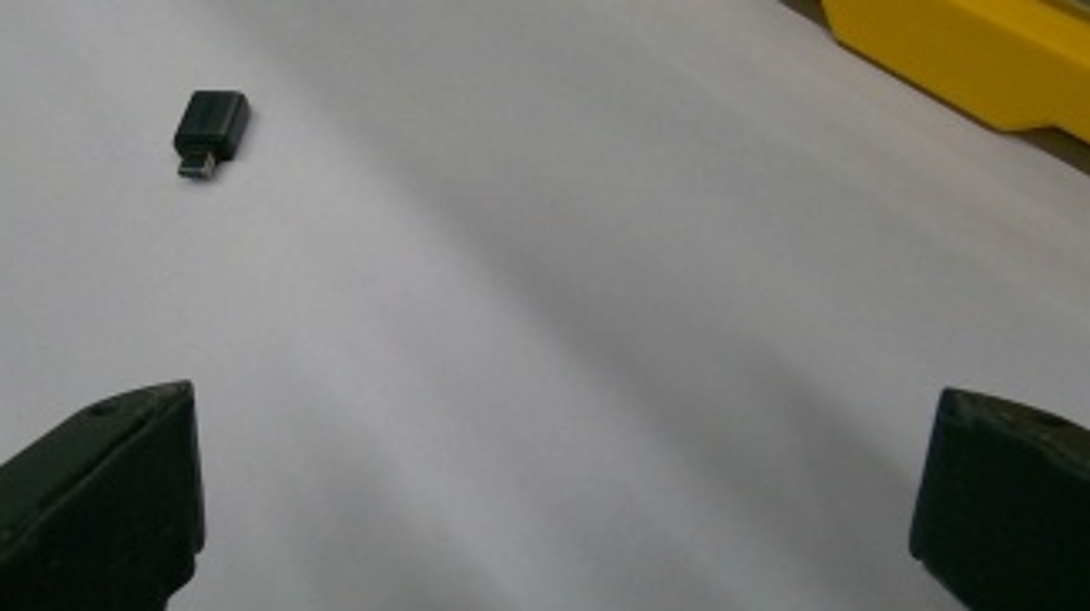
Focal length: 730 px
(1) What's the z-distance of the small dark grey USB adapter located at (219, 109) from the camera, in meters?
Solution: Approximately 0.187 m.
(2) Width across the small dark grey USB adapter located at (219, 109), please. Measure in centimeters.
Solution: About 1.5 cm.
